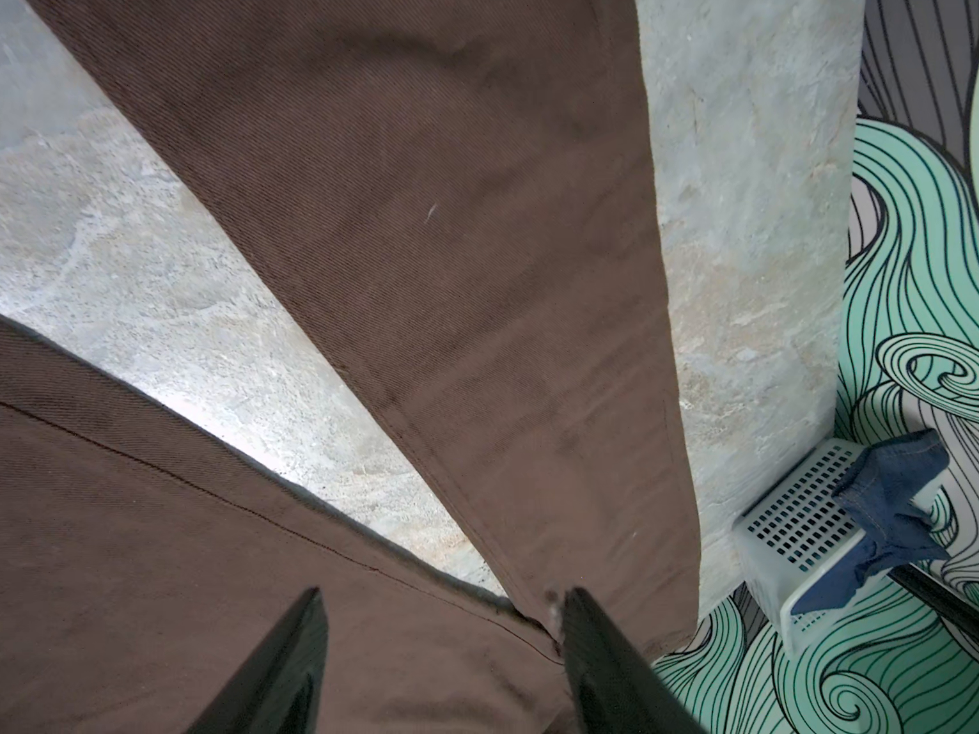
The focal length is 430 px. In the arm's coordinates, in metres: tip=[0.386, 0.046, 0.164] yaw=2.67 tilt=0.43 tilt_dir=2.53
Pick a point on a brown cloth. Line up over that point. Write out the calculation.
Brown cloth: pixel (399, 122)
Where the gripper would land: (311, 318)
Offset right in the image ≈ 0.049 m
Offset up in the image ≈ 0.081 m
Image right, in the arm's axes = (cos(yaw), sin(yaw)) = (cos(2.67), sin(2.67)) = (-0.891, 0.454)
Image up, in the arm's axes = (-sin(yaw), cos(yaw)) = (-0.454, -0.891)
Move = offset right × image right + offset up × image up = 0.049 × (-0.891, 0.454) + 0.081 × (-0.454, -0.891) = (-0.080, -0.050) m
New position = tip + move = (0.386, 0.046) + (-0.080, -0.050) = (0.306, -0.004) m
Length of the move = √((-0.080)² + (-0.050)²) = 0.094 m
Lined up already (within 0.02 m)? 0.094 ≥ 0.02, so no
